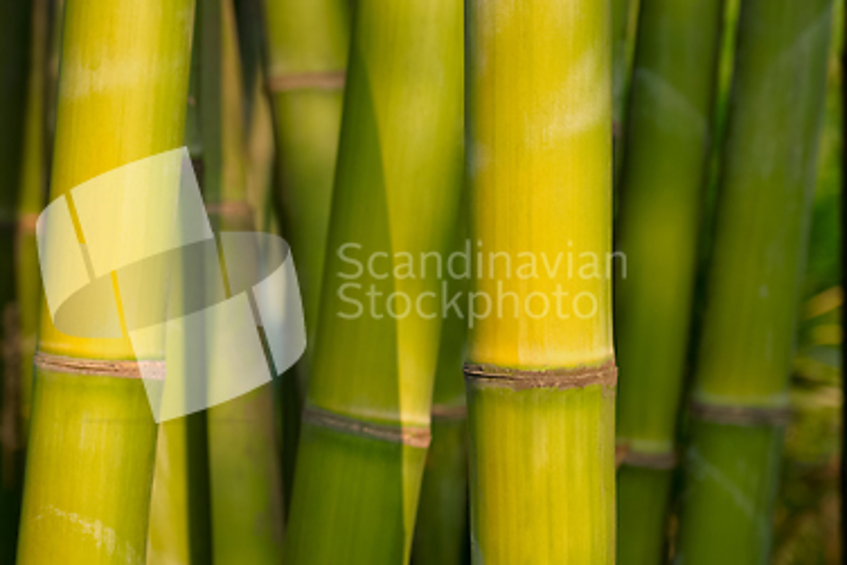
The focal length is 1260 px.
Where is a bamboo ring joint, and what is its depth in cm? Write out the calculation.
Location: (541, 377)
Edges: (465, 377), (616, 377)
Size in pixels = 616 - 465 = 151 px
True size ≈ 8.0 cm
Distance from the camera = focal length · true size / size in pixels = 1260 · 8.0 / 151 = 66.8 cm
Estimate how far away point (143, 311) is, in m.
0.704
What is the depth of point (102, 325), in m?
0.702
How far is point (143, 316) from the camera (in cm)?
70.5
